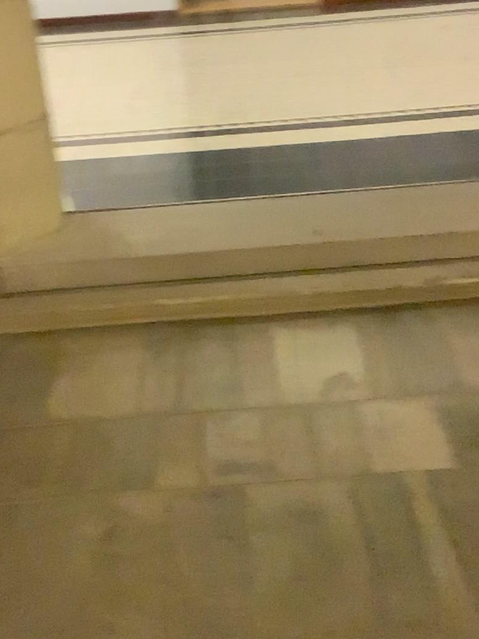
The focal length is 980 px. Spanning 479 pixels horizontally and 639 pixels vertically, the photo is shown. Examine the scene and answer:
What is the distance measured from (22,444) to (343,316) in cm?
101

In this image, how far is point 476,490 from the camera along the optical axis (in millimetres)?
2132

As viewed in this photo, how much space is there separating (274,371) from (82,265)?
0.80m

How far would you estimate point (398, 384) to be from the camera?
253cm

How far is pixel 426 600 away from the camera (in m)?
1.86

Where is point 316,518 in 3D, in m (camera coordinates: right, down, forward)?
(0.16, 0.42, 2.09)

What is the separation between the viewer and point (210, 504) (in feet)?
7.08

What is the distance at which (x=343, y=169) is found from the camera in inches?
160

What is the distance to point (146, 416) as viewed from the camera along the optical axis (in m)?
2.48

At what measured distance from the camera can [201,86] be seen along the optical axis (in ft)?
15.8

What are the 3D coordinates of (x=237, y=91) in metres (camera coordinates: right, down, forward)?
(-0.01, -1.12, 4.72)

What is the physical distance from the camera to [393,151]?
414 centimetres

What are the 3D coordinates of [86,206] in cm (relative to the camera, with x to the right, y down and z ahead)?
(-58, -43, 368)

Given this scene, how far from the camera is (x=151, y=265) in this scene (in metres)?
3.07
